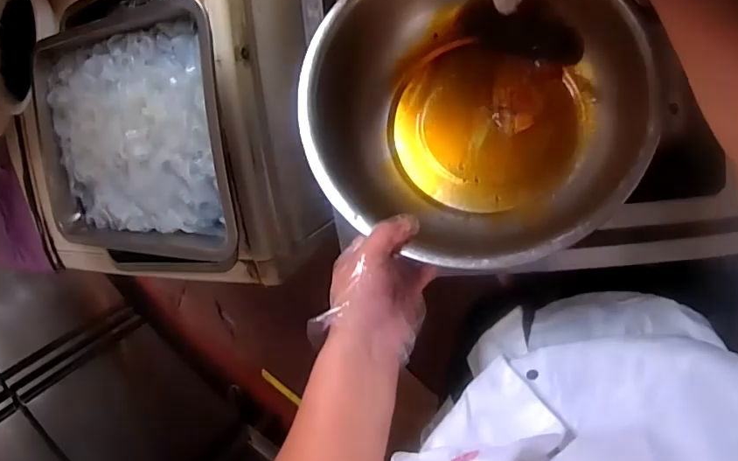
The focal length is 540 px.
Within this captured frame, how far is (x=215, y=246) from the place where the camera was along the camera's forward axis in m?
0.624

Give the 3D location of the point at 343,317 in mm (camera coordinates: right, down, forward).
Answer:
(-24, 76, 465)

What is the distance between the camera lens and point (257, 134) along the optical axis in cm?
68.1

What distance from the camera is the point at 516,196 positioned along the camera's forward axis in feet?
2.039

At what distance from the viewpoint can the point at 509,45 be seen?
0.654 meters

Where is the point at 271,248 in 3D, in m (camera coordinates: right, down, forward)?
(-0.128, 0.025, 0.695)

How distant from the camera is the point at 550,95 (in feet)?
2.069

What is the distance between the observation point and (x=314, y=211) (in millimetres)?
779

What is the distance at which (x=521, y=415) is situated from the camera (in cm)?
38.5

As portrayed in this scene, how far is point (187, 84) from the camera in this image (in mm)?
571

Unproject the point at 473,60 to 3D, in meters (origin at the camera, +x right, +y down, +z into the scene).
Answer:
(0.134, -0.223, 0.670)

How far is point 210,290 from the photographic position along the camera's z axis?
207.7cm
